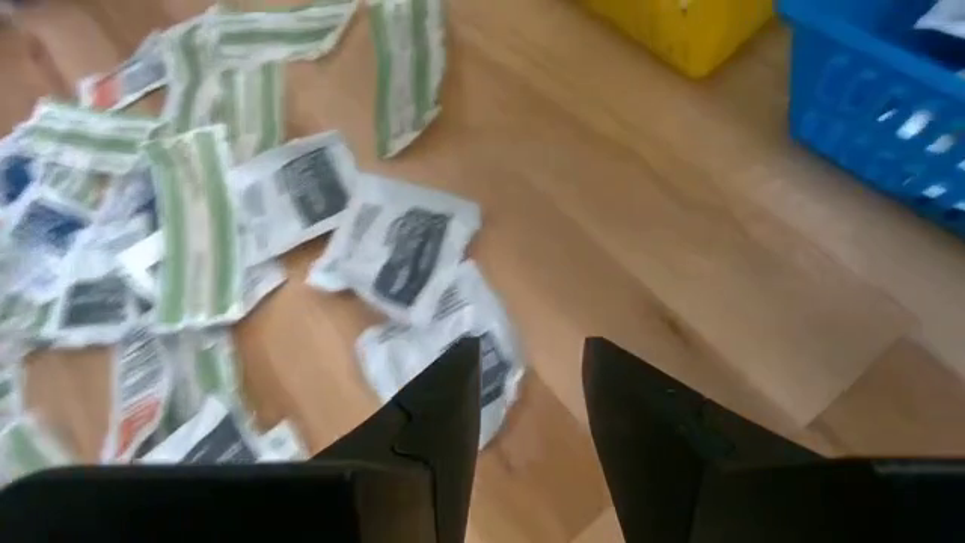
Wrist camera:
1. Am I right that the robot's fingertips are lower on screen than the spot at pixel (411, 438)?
No.
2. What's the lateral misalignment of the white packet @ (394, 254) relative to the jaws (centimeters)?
Left: 5cm.
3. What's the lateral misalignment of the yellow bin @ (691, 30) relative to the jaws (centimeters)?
Right: 5cm.
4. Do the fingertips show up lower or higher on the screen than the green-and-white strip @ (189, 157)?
Lower.
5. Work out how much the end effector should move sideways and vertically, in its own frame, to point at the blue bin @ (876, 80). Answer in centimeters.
Right: 7cm, up: 6cm.
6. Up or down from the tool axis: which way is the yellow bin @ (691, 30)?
Up.
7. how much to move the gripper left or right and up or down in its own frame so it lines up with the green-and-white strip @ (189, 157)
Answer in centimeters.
Left: 14cm, up: 3cm.
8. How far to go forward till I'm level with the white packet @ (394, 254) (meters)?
0.07m.
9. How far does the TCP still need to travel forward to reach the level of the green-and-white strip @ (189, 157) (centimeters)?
11cm.
